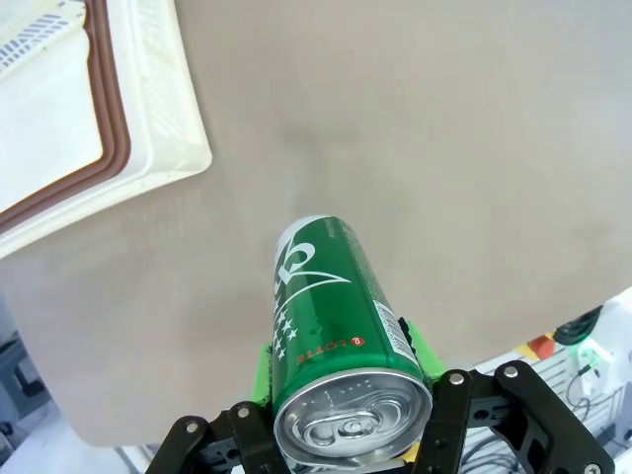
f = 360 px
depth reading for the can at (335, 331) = 11 cm
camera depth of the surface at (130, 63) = 18 cm
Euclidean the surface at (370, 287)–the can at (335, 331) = 3 cm
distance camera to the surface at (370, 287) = 14 cm
